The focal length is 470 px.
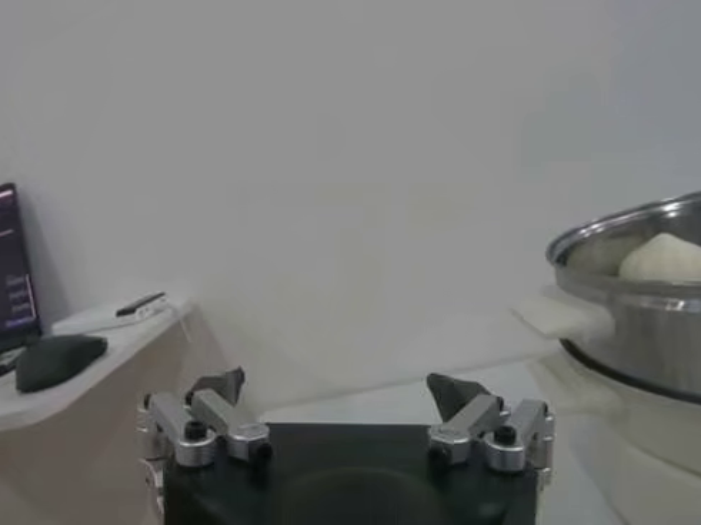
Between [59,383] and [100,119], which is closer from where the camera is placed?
[59,383]

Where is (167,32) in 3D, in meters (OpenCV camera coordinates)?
(-0.266, -0.334, 0.663)

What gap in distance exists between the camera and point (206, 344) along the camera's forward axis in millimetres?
732

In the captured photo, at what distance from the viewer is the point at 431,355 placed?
70.7 cm

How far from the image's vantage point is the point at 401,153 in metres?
0.663

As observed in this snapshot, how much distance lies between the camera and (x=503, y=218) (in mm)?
667

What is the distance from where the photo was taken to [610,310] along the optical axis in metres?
0.322

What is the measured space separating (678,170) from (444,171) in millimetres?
296

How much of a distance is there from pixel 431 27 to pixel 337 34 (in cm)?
12.7

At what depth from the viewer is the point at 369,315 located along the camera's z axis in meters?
0.704

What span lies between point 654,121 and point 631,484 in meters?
0.476

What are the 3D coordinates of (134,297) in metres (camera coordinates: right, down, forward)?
(-0.340, 0.055, 0.718)

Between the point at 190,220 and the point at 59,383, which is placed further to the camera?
the point at 190,220

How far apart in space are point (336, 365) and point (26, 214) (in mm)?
556

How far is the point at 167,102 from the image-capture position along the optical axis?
0.678 meters

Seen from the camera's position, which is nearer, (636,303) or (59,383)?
(636,303)

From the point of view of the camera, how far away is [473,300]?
68.8 cm
